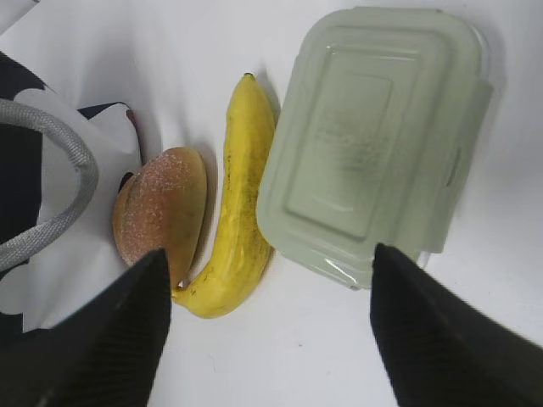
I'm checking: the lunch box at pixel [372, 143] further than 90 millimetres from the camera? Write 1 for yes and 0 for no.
1

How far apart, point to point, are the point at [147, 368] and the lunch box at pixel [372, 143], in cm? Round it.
approx. 16 centimetres

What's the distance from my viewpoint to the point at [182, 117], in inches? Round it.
approx. 15 inches

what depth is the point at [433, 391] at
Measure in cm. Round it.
approx. 8 centimetres

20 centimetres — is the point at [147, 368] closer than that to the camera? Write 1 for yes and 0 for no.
1

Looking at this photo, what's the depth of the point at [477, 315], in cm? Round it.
approx. 8 centimetres

